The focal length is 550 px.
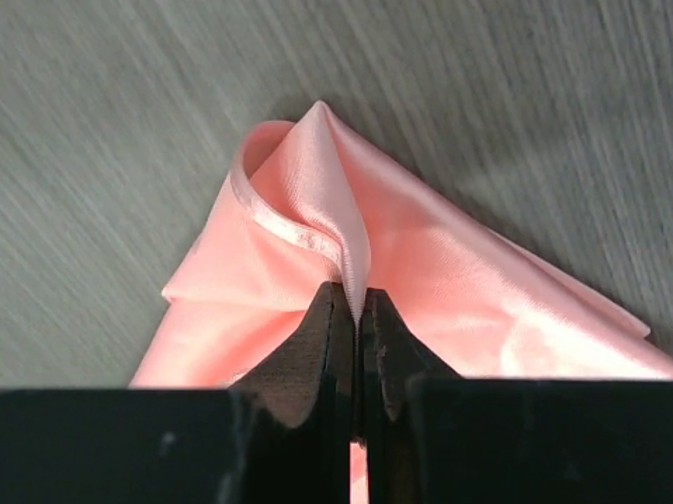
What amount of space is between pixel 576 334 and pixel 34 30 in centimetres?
18.9

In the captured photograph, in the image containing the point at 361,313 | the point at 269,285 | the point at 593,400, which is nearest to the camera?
the point at 593,400

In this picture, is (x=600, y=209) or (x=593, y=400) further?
(x=600, y=209)

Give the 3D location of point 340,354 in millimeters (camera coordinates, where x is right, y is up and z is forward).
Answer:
(1, -19, 102)

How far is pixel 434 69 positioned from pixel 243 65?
0.054m

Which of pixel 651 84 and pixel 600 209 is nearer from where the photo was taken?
pixel 651 84

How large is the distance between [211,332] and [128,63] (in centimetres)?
9.4

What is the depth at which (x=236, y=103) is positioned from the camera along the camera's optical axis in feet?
0.532

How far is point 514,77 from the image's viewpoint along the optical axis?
0.145 meters

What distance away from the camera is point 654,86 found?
13.9 centimetres

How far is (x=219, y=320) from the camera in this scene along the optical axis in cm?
19.9

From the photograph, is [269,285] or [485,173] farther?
[269,285]

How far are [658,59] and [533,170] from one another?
42mm

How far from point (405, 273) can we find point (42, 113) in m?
0.124

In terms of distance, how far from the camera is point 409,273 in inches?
6.93

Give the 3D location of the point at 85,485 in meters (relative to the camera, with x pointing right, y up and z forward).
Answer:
(-0.014, -0.013, 0.032)

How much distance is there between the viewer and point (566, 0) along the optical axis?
13.2 centimetres

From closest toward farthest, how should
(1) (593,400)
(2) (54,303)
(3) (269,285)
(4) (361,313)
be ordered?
(1) (593,400)
(4) (361,313)
(3) (269,285)
(2) (54,303)

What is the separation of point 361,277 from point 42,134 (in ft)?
0.375

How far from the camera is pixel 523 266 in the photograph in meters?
0.171

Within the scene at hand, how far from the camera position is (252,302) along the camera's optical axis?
18.8 centimetres

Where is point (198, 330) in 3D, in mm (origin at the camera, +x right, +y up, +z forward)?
(-50, -28, 204)

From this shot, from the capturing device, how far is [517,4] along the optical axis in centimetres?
13.5
